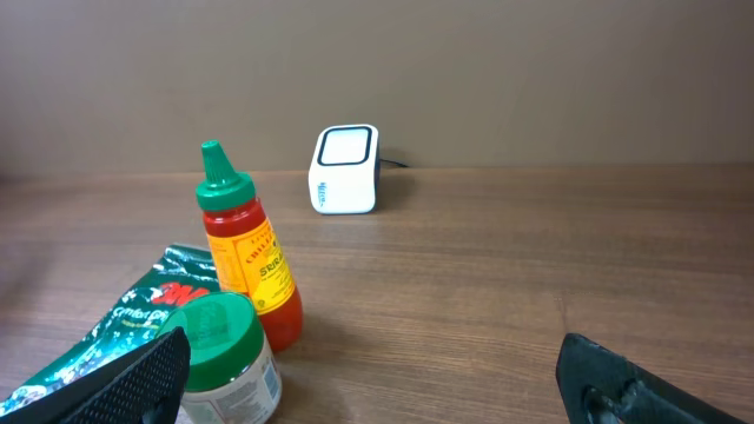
Sweeping upward from the bottom border of the picture, would the green jar lid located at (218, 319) be reached before the white scanner?
Answer: yes
After rotating the image 180 degrees, is the white scanner on the left or right of the green jar lid?
Answer: left
To put the white scanner on the opposite side of the green jar lid in the camera's view, should it be moved right or left?
Answer: left
Does a band rising from the image's bottom edge touch the white scanner before it touches the green jar lid?
Answer: no
At a constant speed, which of the green jar lid or the white scanner would the camera reach sooner if heading straight for it?
Answer: the green jar lid
